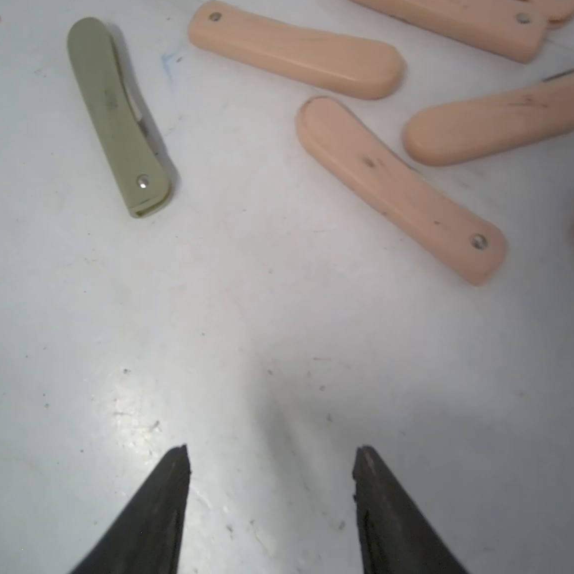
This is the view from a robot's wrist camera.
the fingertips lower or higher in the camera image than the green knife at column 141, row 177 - lower
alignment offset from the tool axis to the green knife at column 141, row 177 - 6 cm left / 6 cm up
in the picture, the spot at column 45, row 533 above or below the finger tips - below
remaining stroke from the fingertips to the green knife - 9 cm
